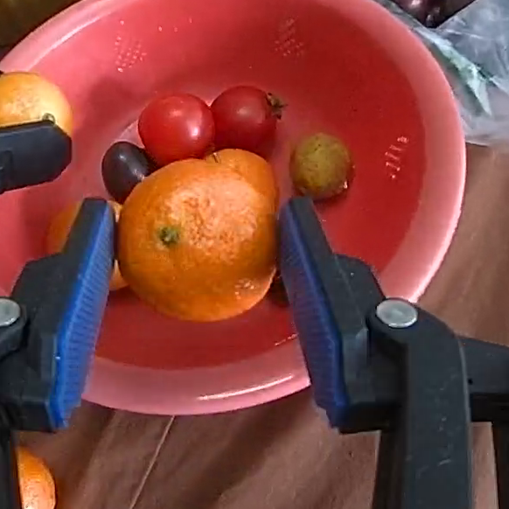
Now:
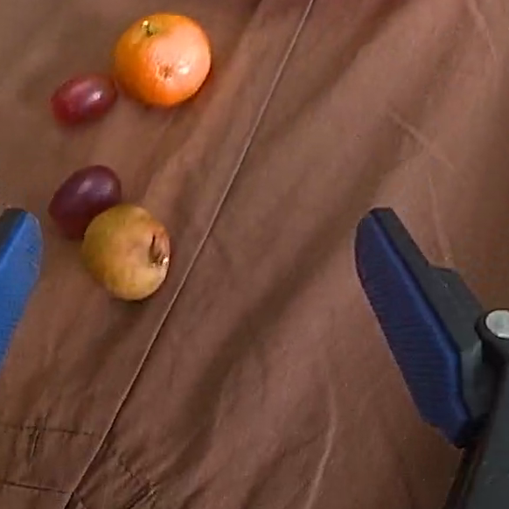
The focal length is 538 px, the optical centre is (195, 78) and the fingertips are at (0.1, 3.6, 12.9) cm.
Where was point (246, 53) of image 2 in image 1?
[95, 479]
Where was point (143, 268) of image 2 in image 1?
out of view
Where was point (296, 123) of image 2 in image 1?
out of view
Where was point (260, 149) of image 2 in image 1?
out of view
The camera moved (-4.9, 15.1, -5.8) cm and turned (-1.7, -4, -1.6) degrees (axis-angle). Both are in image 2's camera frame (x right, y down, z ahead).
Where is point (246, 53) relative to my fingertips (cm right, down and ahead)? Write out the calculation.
In image 1: (95, 479)
Lens distortion: too large to triangulate
Depth by eye ≈ 22.2 cm
Right of the camera = (x - centre x) · depth / focal length = (246 - 195) · 22.2 / 538 = 2.1 cm
Down from the camera = (y - centre y) · depth / focal length = (53 - 78) · 22.2 / 538 = -1.0 cm
From the fingertips = (right, down, depth) - fingertips = (2.1, -1.0, 22.2) - (0.1, 3.6, 12.9) = (2.0, -4.6, 9.3) cm
Between the fingers? no
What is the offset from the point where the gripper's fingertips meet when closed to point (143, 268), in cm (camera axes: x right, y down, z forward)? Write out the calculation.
In image 1: out of view, so can't triangulate
Depth by eye ≈ 14.8 cm
Right of the camera ≈ -1.5 cm
Down from the camera ≈ 5.5 cm
From the fingertips = (right, down, depth) - fingertips = (-1.5, 5.5, 14.8) - (0.1, 3.6, 12.9) = (-1.6, 1.9, 1.9) cm
Between the fingers? no
